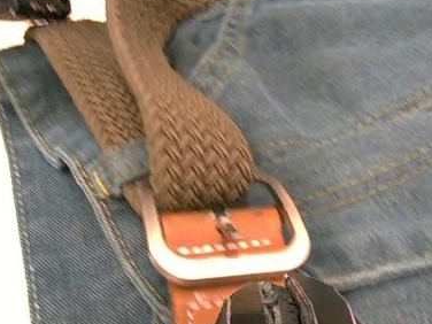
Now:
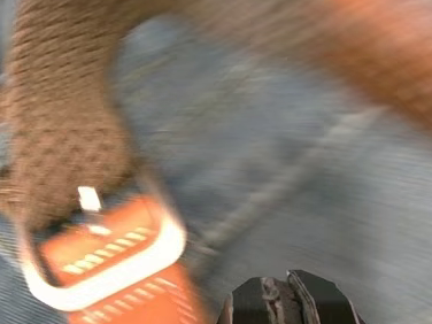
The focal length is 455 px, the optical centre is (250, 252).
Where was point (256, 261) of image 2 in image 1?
out of view
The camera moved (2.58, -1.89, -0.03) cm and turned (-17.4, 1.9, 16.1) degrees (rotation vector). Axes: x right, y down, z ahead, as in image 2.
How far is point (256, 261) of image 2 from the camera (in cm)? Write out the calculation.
Same point in image 1: out of view, so can't triangulate
Depth by eye ≈ 12.6 cm
